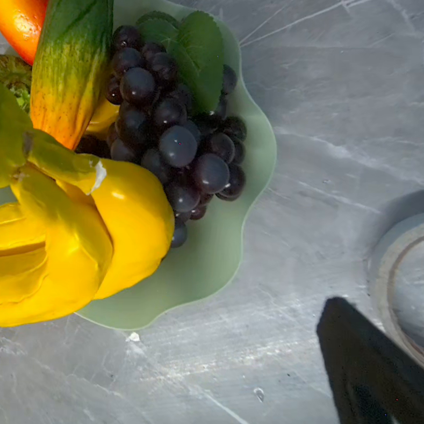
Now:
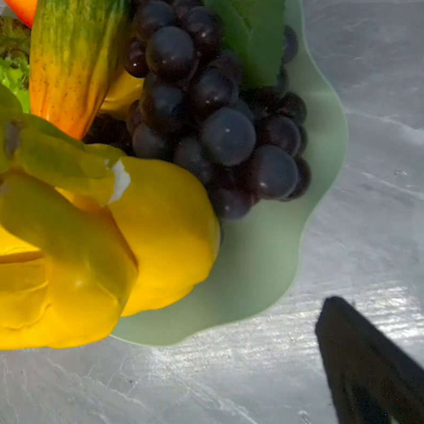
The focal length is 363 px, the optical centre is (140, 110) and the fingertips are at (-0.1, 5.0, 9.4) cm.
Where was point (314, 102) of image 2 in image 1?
[251, 124]
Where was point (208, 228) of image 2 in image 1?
[164, 212]
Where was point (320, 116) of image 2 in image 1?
[255, 134]
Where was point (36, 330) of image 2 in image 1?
[34, 300]
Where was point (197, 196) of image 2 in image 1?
[156, 189]
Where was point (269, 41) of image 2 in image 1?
[211, 78]
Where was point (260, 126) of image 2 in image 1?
[205, 140]
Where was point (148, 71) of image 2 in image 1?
[122, 99]
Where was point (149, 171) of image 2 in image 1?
[121, 169]
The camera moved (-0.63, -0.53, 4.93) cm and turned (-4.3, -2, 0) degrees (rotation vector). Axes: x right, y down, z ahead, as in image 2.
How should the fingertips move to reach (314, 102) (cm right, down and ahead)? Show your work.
Match in image 1: (251, 124)
Lens distortion: small
Without the rotation = (251, 124) rotated by (4.3, 2, 0) degrees = (265, 97)
Disparity in x = 265 - 314 = -49 px
Pixels from centre = 265 - 140 = 125 px
Depth = (focal length · move right - pixels from centre · move ahead) / disparity = (363 · (-0.63) - 125 · 4.93) / (-49) = (-228.69 - 616.25) / (-49) = -844.94 / (-49) = 17.2 cm
Right of the camera = (x - centre x) · depth / focal length = (314 - 140) · 17.2 / 363 = 8.2 cm
Down from the camera = (y - centre y) · depth / focal length = (102 - 110) · 17.2 / 363 = -0.4 cm
From the fingertips = (right, down, depth) - fingertips = (8.2, -0.4, 17.2) - (-0.1, 5.0, 9.4) = (8.3, -5.4, 7.8) cm
If I closed now, would that point be between the fingertips? no
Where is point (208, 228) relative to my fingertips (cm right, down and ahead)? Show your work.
Match in image 1: (164, 212)
Lens distortion: small
Without the rotation = (164, 212) rotated by (4.3, 2, 0) degrees = (176, 183)
Disparity in y = 183 - 228 = -45 px
Pixels from centre = 183 - 110 = 73 px
Depth = (focal length · move down - pixels from centre · move ahead) / disparity = (363 · (-0.53) - 73 · 4.93) / (-45) = (-192.39 - 359.89) / (-45) = -552.28 / (-45) = 12.3 cm
Right of the camera ≈ 2.3 cm
Down from the camera ≈ 3.8 cm
From the fingertips = (right, down, depth) - fingertips = (2.3, 3.8, 12.3) - (-0.1, 5.0, 9.4) = (2.4, -1.2, 2.9) cm
If I closed now, would that point be between the fingertips? no
